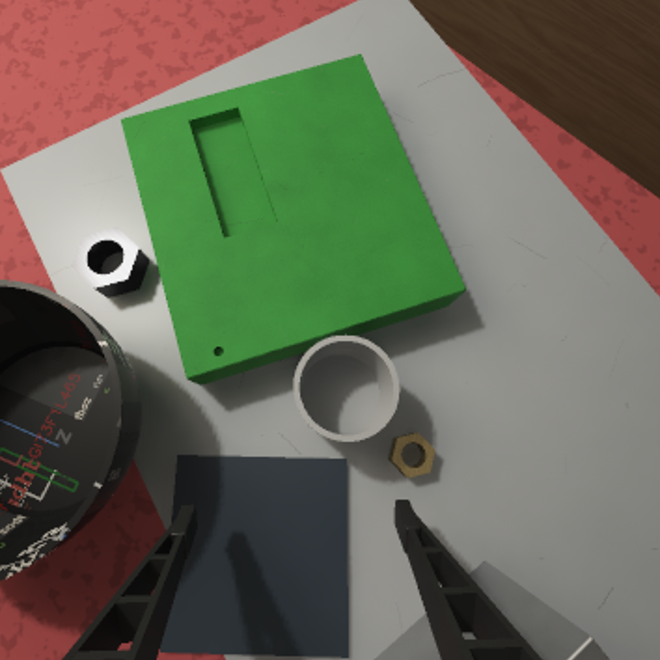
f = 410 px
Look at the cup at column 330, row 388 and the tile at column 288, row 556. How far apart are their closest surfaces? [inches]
0.4 in
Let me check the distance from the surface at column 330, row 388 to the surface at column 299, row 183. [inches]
4.3 in
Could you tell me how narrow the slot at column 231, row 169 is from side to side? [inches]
1.1 in
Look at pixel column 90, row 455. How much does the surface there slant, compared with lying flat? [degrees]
0°
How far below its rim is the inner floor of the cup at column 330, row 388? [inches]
1.3 in
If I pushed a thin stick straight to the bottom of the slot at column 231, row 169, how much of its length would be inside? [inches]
0.3 in
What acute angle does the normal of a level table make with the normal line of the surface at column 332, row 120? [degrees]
0°
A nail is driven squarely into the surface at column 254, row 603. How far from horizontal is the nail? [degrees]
90°
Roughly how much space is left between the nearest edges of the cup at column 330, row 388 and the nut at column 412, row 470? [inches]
0.5 in
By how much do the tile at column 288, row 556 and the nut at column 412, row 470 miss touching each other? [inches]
0.8 in
